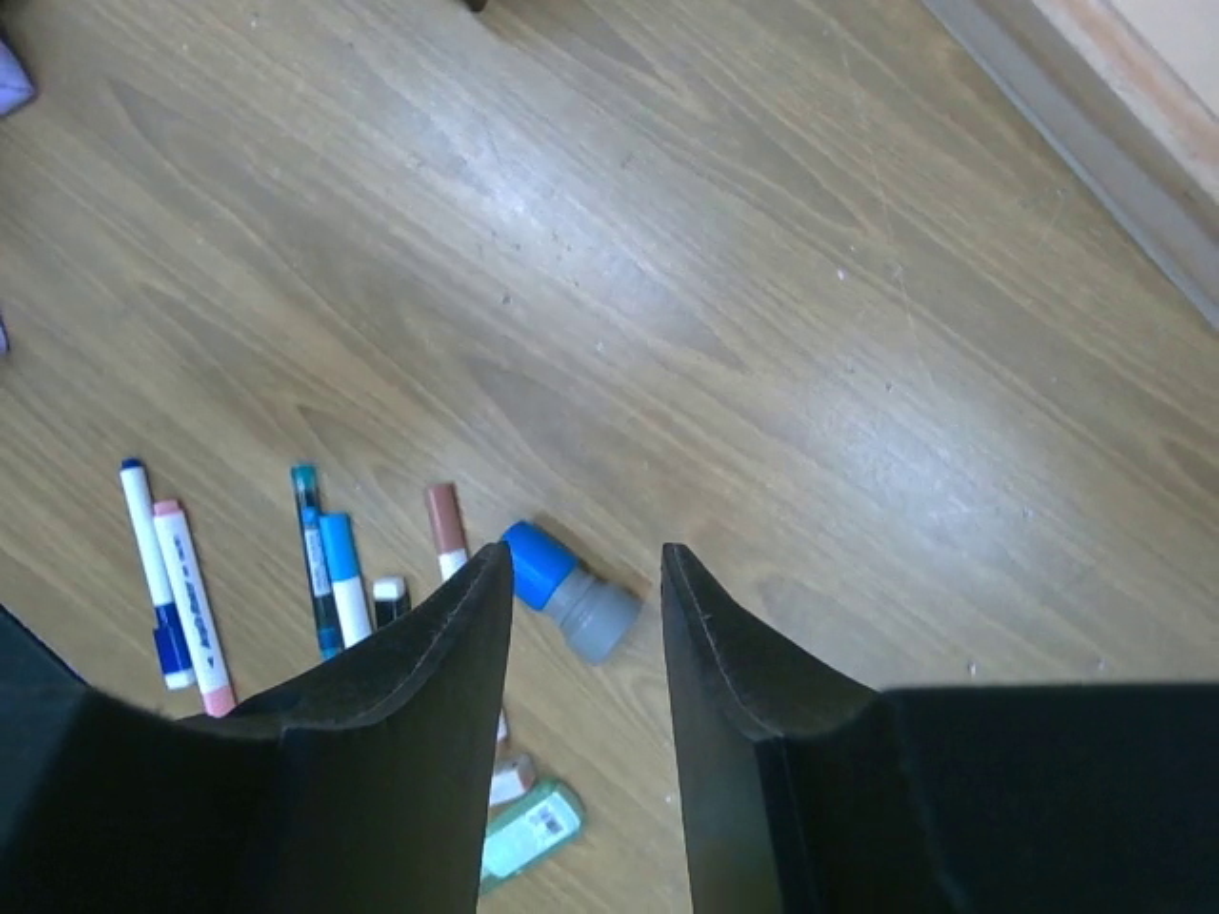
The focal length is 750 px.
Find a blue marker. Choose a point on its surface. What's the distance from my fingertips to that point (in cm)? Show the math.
Where the fingertips would meet: at (584, 560), depth ≈ 14.9 cm
Blue marker: at (172, 642), depth ≈ 35.3 cm
Forward = object depth − fingertip depth = 35.3 − 14.9 = 20.4 cm
Right of the fingertips ≈ -20.5 cm
Down from the fingertips ≈ 6.7 cm
Distance = √(forward² + right² + down²) = √(20.4² + (-20.5)² + 6.7²) = 29.7 cm
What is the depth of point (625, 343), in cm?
32.0
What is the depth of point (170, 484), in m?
0.359
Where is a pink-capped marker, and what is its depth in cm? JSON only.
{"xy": [172, 528], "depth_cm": 35.0}
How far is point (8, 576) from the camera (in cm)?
37.8
